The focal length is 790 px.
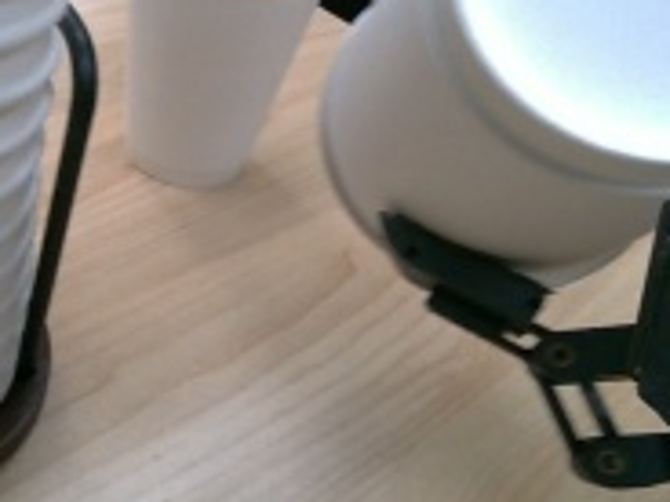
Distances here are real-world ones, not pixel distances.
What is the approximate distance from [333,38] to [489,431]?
31.4 cm

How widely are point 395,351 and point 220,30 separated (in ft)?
0.471

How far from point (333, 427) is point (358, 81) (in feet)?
0.488

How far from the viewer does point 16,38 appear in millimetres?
147

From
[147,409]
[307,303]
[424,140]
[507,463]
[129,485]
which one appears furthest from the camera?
[307,303]

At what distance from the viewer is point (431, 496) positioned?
277 mm

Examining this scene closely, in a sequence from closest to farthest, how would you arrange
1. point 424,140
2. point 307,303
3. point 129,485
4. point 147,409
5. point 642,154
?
1. point 642,154
2. point 424,140
3. point 129,485
4. point 147,409
5. point 307,303

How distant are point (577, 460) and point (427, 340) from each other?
0.161 m

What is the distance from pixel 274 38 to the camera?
0.318m

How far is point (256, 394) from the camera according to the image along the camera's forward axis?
28.4cm

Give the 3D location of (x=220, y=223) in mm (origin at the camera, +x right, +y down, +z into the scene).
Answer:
(-52, -12, 350)

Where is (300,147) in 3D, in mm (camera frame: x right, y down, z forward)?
(-19, -55, 420)

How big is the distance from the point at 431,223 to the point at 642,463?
62 millimetres

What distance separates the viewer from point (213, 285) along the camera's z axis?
319 millimetres

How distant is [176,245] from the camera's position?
1.082 feet

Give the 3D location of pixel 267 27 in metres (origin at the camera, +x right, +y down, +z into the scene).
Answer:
(-0.027, -0.089, 0.311)

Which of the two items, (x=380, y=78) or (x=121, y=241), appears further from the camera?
(x=121, y=241)

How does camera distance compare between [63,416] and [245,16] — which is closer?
[63,416]

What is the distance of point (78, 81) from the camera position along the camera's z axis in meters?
0.184

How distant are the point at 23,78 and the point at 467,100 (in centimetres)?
9.0

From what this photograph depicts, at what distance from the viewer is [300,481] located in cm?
26.3

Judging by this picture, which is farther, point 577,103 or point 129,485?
point 129,485

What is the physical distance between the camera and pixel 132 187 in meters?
0.350
